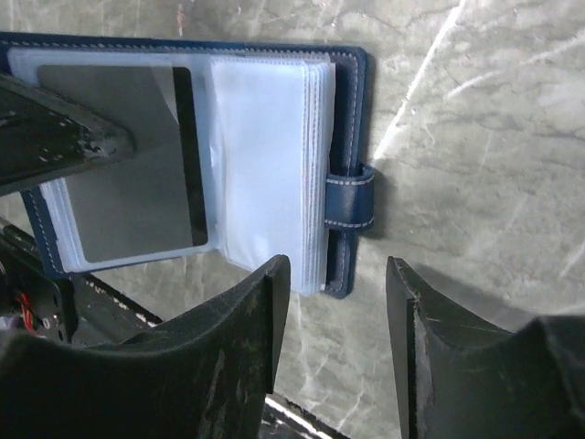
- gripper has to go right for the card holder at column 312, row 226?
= No
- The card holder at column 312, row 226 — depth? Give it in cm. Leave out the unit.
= 16.0
